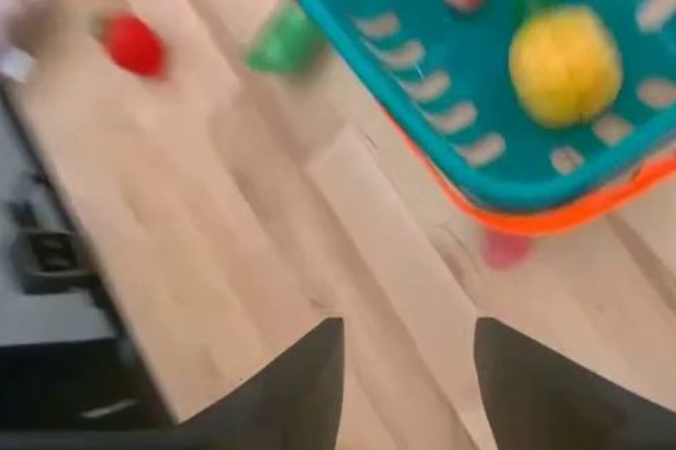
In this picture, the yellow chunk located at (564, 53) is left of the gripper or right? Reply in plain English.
For alignment with the yellow chunk located at (564, 53), the direction of travel is right.
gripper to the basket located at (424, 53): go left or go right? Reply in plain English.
Relative to the end effector, the basket located at (424, 53) falls on the right.
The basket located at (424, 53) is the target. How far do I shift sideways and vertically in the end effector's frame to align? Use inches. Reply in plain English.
Aligning the claw with the basket located at (424, 53) in the gripper frame takes 0.8 inches right and 2.9 inches up.
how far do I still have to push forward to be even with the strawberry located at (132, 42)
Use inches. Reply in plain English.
Ignoring sideways offset, the strawberry located at (132, 42) is ahead of the fingertips along the gripper's axis by 10.6 inches.
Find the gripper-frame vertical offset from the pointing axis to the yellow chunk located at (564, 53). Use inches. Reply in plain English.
The TCP, moving up or down in the gripper's frame to center on the yellow chunk located at (564, 53), needs to go 2.8 inches up.
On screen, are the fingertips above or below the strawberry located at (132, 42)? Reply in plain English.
The fingertips appear below the strawberry located at (132, 42) in the camera image.
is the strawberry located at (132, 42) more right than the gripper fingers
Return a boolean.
false
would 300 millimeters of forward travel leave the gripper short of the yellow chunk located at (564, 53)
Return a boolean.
false
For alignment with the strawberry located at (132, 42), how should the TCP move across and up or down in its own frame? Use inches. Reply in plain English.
The in-plane displacement from the gripper axis to the strawberry located at (132, 42) amounts to 7.4 inches left and 3.4 inches up.
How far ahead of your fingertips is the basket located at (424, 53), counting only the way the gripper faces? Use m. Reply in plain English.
Along the gripper's pointing direction, the basket located at (424, 53) lies ahead of the fingertips by 0.206 meters.
